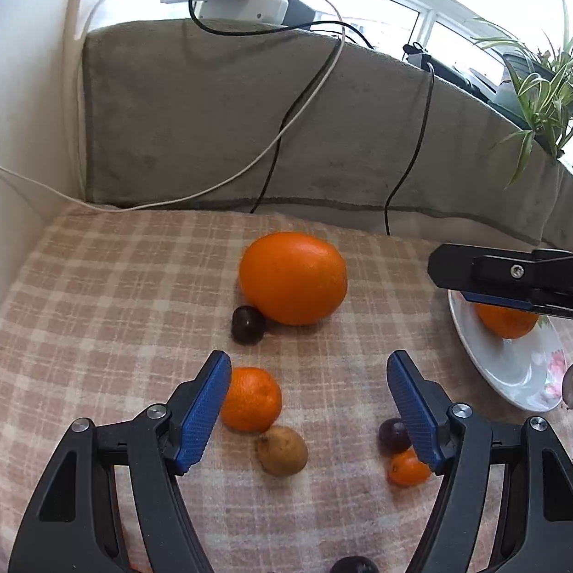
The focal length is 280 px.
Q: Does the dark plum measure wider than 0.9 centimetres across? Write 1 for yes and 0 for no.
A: 1
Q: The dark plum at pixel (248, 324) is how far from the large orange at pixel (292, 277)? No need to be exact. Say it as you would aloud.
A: four centimetres
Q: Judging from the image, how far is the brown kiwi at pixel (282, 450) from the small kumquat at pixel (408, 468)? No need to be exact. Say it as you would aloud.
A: seven centimetres
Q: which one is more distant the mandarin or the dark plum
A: the dark plum
